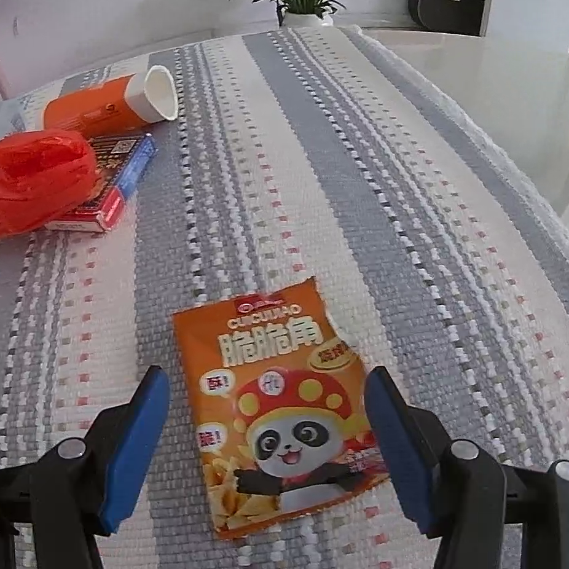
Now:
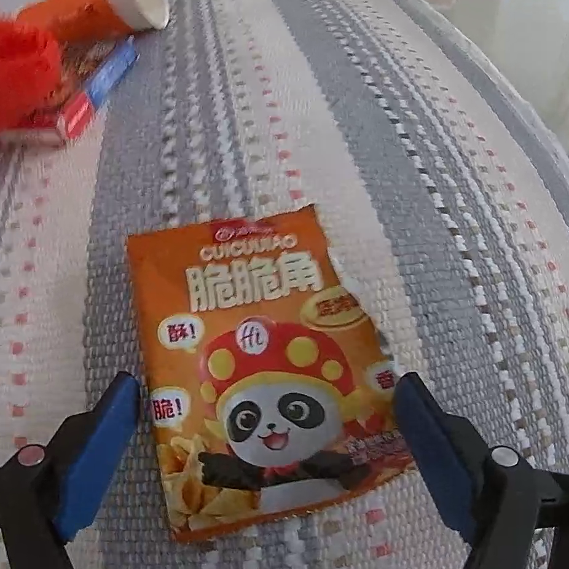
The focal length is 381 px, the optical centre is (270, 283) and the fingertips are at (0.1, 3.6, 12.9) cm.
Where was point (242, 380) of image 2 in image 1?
[264, 415]
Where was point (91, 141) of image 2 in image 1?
[126, 228]
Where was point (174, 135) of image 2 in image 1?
[196, 223]
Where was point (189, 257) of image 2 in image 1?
[220, 327]
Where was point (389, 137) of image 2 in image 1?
[373, 207]
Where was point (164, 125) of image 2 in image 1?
[186, 214]
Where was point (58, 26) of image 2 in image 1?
[83, 123]
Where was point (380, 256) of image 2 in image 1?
[366, 312]
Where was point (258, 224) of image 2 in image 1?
[271, 297]
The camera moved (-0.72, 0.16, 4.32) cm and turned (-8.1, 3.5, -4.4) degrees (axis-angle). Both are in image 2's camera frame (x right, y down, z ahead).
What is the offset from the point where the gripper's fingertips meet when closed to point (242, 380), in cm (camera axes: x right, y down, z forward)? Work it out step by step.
Same point in image 1: (264, 415)
Lens distortion: too large to triangulate
Depth: about 11.9 cm
Right of the camera = (x - centre x) * depth / focal length = (242 - 270) * 11.9 / 381 = -0.9 cm
Down from the camera = (y - centre y) * depth / focal length = (380 - 283) * 11.9 / 381 = 3.0 cm
From the fingertips = (right, down, depth) - fingertips = (-0.9, 3.0, 11.9) - (0.1, 3.6, 12.9) = (-1.0, -0.6, -1.0) cm
Between the fingers? yes
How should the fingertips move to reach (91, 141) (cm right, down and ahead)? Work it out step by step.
Same point in image 1: (126, 228)
Lens distortion: too large to triangulate
Depth: about 18.1 cm
Right of the camera: about -9.8 cm
Down from the camera: about -7.8 cm
From the fingertips = (right, down, depth) - fingertips = (-9.8, -7.8, 18.1) - (0.1, 3.6, 12.9) = (-9.9, -11.4, 5.2) cm
Between the fingers? no
